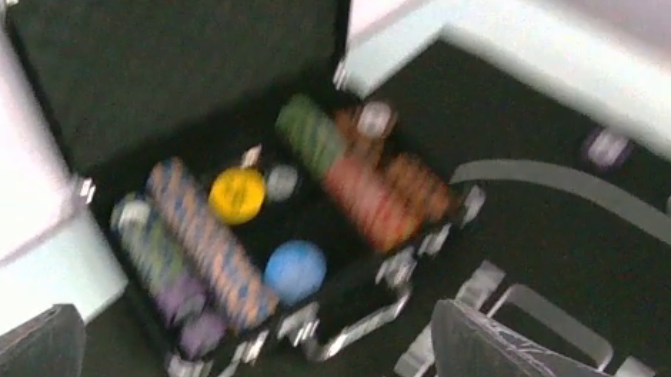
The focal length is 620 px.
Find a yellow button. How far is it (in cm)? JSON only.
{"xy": [236, 194], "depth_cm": 57.6}
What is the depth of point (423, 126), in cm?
64.2
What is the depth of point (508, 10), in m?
0.746
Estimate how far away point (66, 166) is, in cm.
53.3
